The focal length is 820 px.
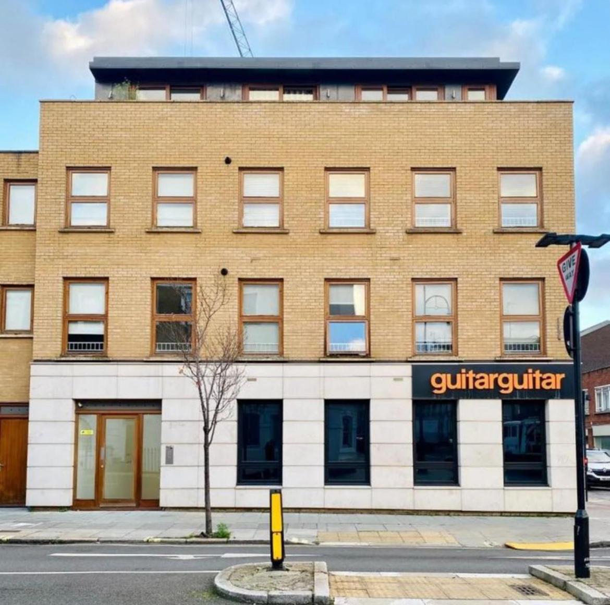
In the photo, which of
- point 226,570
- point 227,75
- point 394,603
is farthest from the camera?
point 227,75

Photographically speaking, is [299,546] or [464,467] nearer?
[299,546]

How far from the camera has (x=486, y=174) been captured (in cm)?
2123

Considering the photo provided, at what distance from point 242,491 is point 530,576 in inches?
396

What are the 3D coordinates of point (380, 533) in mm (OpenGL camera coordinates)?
(1557, -4768, -16984)

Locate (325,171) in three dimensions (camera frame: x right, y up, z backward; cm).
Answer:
(53, 341, -2134)

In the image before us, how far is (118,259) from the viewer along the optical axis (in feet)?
68.4

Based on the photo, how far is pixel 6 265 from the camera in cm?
2155

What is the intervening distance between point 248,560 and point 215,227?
1007 cm

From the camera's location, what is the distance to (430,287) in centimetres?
2108

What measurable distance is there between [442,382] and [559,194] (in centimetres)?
574

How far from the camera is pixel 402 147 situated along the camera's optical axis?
21.3m

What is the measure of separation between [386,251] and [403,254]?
44 centimetres

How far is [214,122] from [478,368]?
922 centimetres

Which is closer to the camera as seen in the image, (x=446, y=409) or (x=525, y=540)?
(x=525, y=540)

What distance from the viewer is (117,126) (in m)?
21.3

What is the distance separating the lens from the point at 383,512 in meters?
20.1

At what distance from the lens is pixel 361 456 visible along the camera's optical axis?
809 inches

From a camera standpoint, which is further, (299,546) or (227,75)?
(227,75)

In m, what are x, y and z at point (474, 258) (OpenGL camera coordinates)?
(4.33, 1.11, -20.95)

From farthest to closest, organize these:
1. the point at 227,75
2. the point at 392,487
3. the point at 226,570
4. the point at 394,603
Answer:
the point at 227,75
the point at 392,487
the point at 226,570
the point at 394,603

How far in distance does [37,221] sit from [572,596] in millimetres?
16044

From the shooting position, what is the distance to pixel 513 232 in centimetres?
2098
